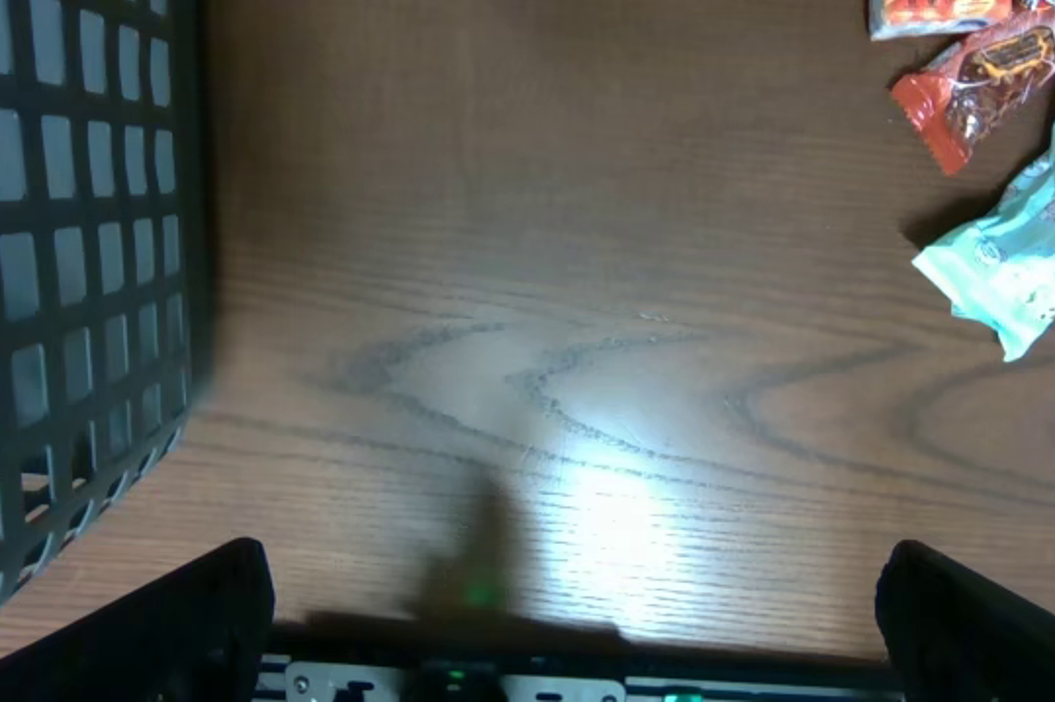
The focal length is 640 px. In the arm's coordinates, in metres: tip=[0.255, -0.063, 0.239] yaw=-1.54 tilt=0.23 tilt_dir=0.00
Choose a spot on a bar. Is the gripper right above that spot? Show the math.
Bar: pixel (979, 87)
Spot straight below the gripper: (567, 307)
Gap right in the image ≈ 0.189 m
Gap up in the image ≈ 0.108 m
Image right, in the arm's axes = (cos(yaw), sin(yaw)) = (cos(-1.54), sin(-1.54)) = (0.031, -1.000)
Image up, in the arm's axes = (-sin(yaw), cos(yaw)) = (1.000, 0.031)
Move = gap right * image right + gap up * image up = 0.189 * (0.031, -1.000) + 0.108 * (1.000, 0.031) = (0.114, -0.186) m
New position = tip + move = (0.255, -0.063) + (0.114, -0.186) = (0.369, -0.249) m
Distance to move = sqrt(0.114^2 + (-0.186)^2) = 0.218 m
Lined up (within 0.02 m)? 0.218 >= 0.02, so no
